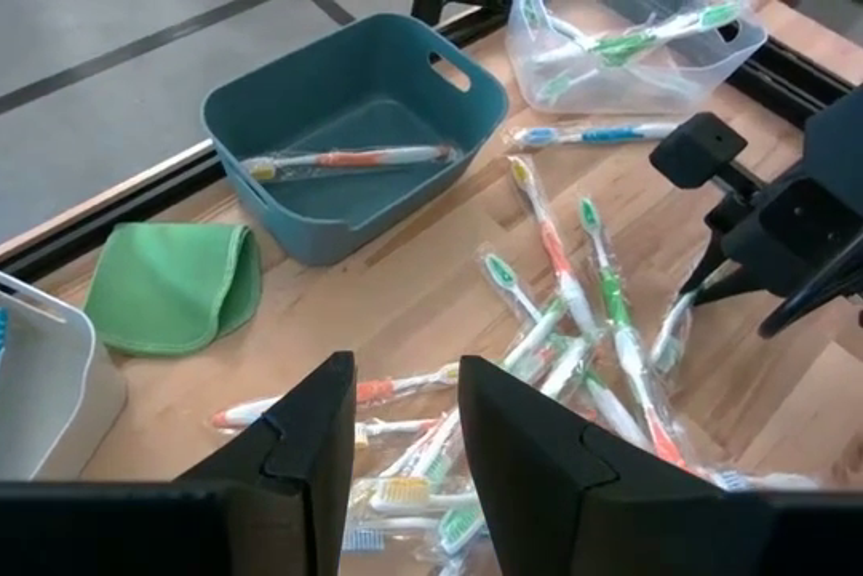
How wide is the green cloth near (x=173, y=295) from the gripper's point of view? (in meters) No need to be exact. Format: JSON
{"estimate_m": 0.11}
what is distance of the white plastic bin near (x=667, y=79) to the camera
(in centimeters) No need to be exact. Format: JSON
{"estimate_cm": 48}
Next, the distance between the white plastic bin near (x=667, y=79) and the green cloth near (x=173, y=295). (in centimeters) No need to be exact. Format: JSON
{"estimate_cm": 48}
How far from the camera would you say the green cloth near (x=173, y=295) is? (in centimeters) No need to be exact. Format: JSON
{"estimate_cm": 36}
